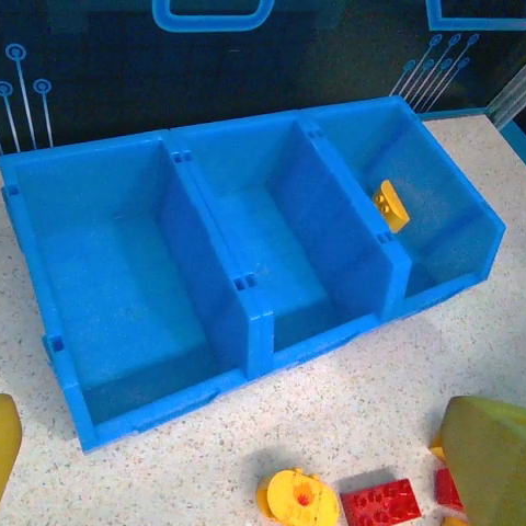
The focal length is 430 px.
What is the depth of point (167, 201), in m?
0.430
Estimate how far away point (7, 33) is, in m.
0.377
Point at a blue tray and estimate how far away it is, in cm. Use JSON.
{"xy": [204, 258], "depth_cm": 38.1}
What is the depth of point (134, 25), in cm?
41.5
